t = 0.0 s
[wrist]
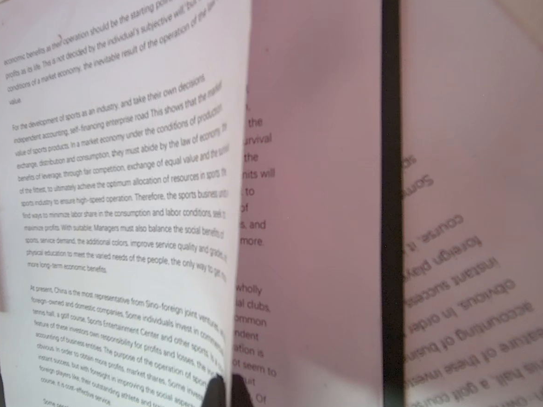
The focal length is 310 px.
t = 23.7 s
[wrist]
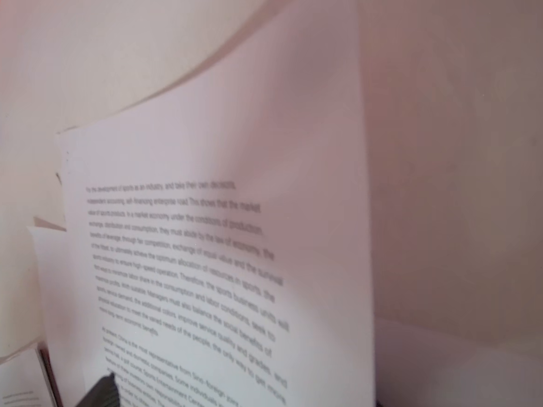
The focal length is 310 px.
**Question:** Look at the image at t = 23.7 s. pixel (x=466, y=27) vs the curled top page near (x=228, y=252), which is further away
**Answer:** the curled top page near (x=228, y=252)

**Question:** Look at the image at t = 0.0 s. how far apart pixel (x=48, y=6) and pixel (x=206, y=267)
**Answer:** 14.6 cm

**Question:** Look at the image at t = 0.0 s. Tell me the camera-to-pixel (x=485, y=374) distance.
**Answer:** 9.3 cm

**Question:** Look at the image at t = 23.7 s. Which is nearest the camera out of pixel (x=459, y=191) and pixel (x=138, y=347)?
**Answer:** pixel (x=459, y=191)

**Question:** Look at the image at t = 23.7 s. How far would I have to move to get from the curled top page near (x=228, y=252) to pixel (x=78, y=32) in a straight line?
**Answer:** 14.5 cm

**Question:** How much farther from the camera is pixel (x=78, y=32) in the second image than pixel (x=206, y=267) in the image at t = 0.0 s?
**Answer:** 4.1 cm

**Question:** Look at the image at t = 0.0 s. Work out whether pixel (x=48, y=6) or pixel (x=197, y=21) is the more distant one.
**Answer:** pixel (x=48, y=6)

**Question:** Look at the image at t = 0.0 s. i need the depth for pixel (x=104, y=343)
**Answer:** 14.1 cm

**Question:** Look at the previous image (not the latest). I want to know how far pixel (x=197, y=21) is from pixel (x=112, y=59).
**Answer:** 4.5 cm

